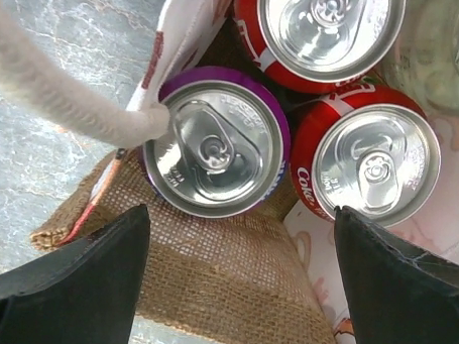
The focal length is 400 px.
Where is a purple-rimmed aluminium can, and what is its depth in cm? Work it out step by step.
Location: (219, 160)
Endpoints: (198, 215), (239, 71)
Apparent size = sqrt((239 - 198)**2 + (215 - 71)**2) = 150 px
Physical size ~ 5.8 cm
Depth = focal length * physical size / apparent size = 400 * 5.8 / 150 = 15.5 cm
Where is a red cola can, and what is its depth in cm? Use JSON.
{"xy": [320, 2], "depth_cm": 13.9}
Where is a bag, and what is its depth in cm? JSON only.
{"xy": [219, 273], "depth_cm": 15.5}
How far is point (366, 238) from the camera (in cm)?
11.3
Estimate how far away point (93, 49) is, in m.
0.246
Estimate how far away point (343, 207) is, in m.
0.146
